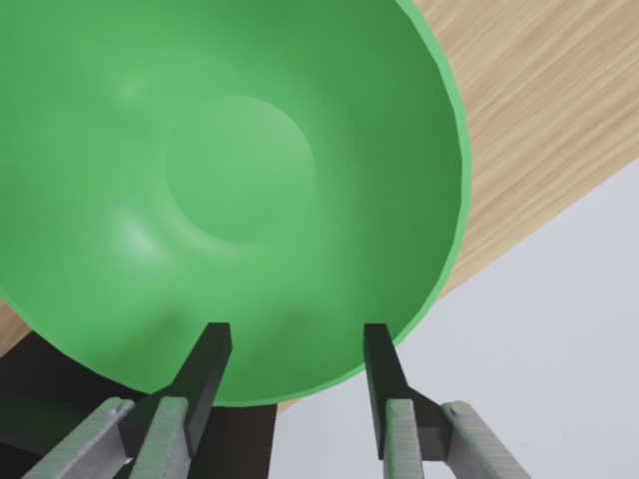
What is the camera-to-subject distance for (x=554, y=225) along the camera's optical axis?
0.182 metres

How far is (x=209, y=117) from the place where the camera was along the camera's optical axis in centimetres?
15.8

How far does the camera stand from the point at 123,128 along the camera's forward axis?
0.507 ft

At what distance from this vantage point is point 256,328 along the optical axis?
0.174 meters

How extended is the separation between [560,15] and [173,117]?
0.529 feet

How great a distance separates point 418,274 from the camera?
5.51 inches

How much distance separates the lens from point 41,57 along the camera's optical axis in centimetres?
12.3

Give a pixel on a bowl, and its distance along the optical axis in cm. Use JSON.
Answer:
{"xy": [227, 183], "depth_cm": 16.9}

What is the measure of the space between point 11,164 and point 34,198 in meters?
0.014

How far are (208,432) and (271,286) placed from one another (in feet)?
0.223

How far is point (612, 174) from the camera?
17.2cm

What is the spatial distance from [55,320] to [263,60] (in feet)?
0.419

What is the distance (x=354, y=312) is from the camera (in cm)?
16.0

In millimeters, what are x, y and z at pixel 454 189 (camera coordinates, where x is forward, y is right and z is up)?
(121, 44, 16)

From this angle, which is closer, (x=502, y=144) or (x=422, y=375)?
(x=502, y=144)

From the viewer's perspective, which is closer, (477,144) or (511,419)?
(477,144)

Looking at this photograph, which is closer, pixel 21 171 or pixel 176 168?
pixel 21 171

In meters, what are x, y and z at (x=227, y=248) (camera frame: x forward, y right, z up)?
(0.182, -0.045, -0.005)
